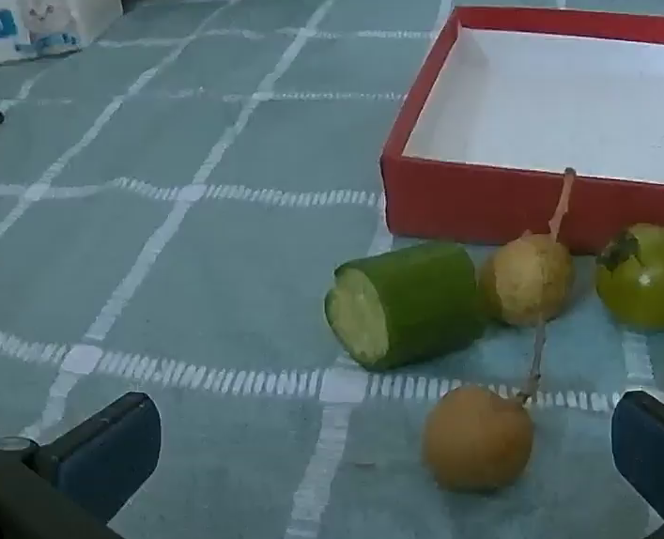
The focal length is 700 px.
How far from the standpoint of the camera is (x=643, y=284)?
0.196 meters

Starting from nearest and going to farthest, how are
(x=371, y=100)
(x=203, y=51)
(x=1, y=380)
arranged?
(x=1, y=380) → (x=371, y=100) → (x=203, y=51)

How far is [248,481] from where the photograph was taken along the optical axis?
182mm

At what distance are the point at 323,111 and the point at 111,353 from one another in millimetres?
189

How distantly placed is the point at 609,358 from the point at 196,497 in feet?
0.422

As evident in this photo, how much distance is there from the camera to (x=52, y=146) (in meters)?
0.368

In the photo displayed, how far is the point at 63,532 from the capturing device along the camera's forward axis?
0.075 m

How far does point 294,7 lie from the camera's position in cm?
52.1

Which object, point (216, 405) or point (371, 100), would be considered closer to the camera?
point (216, 405)

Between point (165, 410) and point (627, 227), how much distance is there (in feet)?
0.539

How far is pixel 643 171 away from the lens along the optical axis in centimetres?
28.3

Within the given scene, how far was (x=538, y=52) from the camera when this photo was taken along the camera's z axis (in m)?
0.379

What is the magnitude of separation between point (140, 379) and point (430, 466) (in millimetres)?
98

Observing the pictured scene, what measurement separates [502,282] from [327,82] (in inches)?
8.88

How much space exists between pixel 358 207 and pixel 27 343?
141mm

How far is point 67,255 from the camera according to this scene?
279 mm

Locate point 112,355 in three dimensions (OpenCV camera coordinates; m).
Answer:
(-0.074, 0.029, 0.228)

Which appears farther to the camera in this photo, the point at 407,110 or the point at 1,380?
the point at 407,110

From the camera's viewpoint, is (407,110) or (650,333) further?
(407,110)

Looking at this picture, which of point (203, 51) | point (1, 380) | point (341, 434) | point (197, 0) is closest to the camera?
point (341, 434)

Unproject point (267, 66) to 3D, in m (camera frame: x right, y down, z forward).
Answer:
(-0.042, -0.127, 0.427)

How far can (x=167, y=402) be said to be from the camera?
208mm

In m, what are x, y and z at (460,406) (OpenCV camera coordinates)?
(0.031, 0.034, 0.167)
